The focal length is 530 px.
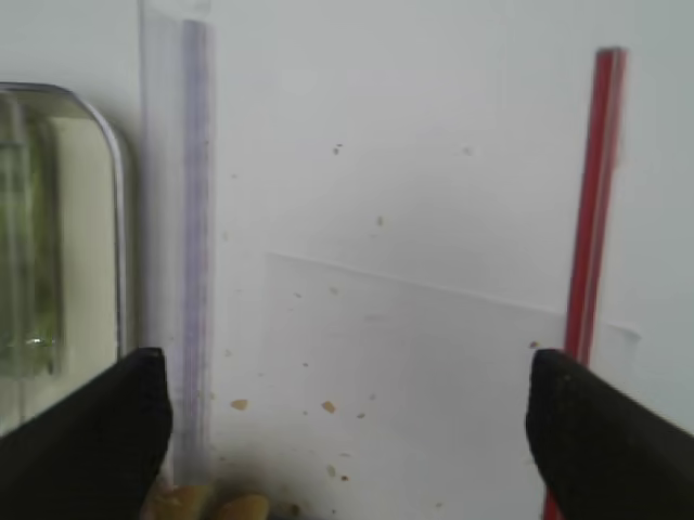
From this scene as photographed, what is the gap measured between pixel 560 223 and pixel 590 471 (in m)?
0.14

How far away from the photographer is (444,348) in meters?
0.23

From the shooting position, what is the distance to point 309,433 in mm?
241

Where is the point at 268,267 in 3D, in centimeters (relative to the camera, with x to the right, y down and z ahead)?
(-3.6, 1.0, 23.3)

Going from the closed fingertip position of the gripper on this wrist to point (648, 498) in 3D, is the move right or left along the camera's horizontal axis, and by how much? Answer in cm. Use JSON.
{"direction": "right", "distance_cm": 4.2}

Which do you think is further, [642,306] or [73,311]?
[73,311]

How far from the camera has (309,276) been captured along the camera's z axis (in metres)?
0.23

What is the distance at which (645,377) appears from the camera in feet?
0.71

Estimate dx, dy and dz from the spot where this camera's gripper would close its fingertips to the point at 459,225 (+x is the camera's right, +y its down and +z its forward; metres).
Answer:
(0.045, -0.040, 0.100)

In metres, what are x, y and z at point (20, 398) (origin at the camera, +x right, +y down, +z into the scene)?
(-0.159, 0.074, 0.257)

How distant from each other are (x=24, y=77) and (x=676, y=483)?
269 millimetres

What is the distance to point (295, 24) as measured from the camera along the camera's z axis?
0.707 ft

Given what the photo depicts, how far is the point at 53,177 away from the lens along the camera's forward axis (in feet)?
0.76

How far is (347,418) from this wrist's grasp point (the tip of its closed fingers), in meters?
0.13

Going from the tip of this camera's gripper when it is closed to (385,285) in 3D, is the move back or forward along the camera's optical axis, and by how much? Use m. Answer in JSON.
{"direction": "forward", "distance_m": 0.108}

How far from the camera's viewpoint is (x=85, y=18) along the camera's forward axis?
0.23m

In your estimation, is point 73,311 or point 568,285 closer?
point 568,285

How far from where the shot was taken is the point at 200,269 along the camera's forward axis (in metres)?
0.24

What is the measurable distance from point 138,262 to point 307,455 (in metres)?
0.12

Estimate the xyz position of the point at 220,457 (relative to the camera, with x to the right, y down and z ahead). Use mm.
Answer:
(-60, 100, 249)

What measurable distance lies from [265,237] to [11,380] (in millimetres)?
145

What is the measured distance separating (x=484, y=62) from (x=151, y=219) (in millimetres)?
155

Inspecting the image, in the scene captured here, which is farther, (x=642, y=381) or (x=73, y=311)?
(x=73, y=311)

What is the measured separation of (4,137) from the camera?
0.693 ft

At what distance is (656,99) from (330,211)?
13.3 cm
